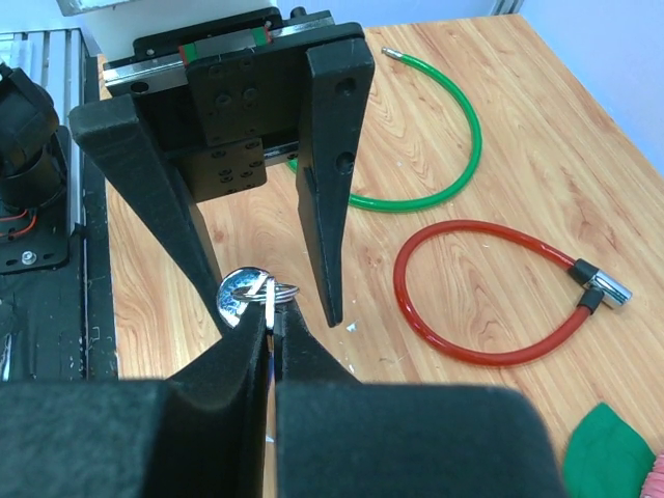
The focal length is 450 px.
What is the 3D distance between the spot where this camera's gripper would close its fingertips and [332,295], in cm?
6.9

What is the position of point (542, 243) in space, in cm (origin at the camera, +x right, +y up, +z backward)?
(23.8, 0.7, -52.8)

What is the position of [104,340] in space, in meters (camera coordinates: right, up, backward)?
(-0.218, -0.088, -0.409)

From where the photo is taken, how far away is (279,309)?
0.409 ft

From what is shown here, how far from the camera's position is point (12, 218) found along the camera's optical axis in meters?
0.443

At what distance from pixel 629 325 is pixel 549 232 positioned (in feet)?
0.416

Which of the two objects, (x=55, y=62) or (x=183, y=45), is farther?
(x=55, y=62)

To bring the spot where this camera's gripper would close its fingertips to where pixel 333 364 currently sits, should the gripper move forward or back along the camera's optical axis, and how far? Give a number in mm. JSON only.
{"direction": "back", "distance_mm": 62}

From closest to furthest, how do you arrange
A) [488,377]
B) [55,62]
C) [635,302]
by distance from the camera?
[488,377] < [635,302] < [55,62]

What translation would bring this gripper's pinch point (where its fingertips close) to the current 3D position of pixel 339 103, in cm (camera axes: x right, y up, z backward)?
(2.1, 6.9, -0.6)

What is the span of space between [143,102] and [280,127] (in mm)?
54

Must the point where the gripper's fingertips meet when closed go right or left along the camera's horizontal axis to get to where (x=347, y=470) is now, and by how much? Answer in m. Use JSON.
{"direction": "right", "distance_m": 0.020}

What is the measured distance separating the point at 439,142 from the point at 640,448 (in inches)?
15.52

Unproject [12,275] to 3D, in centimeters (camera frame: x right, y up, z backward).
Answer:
(-32.0, -2.7, -42.0)

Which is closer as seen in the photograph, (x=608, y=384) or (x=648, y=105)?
(x=608, y=384)

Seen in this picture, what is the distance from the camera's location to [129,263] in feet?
1.477

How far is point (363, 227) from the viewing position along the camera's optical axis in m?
0.516

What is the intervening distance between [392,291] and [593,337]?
0.700 ft

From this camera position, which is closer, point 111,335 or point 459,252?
point 111,335

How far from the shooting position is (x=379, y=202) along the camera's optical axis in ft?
1.730

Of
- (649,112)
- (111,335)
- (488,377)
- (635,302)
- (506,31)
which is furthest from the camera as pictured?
(506,31)

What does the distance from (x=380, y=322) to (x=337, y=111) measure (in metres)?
0.328

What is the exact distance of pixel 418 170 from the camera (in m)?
0.575

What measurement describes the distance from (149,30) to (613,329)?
52.5 centimetres

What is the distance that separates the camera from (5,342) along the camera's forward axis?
15.13 inches

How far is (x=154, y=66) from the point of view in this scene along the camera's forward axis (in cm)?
14.4

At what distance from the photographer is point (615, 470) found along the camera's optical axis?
16.23 inches
